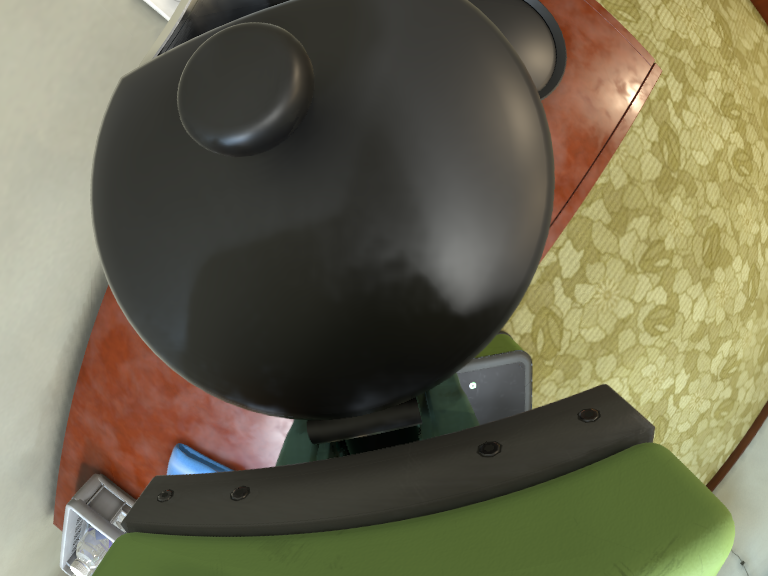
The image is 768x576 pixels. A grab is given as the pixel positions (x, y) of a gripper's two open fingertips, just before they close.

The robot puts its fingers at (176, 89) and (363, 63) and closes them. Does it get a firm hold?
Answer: Yes

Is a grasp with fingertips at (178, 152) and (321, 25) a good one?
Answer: Yes

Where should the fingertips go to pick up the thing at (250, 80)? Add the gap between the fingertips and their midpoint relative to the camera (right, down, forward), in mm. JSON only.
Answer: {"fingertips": [[164, 114], [379, 104]], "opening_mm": 44, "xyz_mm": [-23, -35, 62]}

